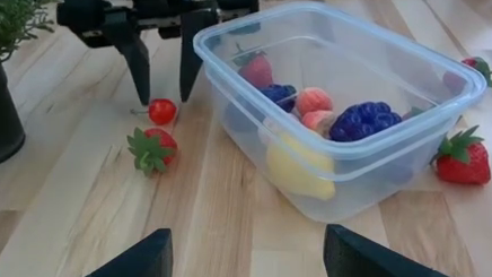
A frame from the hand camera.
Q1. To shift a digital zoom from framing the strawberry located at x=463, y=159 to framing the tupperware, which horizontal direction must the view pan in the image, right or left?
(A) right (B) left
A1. (B)

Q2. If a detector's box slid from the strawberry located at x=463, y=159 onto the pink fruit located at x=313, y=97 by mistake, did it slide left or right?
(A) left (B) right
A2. (A)

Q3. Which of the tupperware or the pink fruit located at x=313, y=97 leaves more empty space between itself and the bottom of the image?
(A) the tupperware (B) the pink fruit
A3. (A)

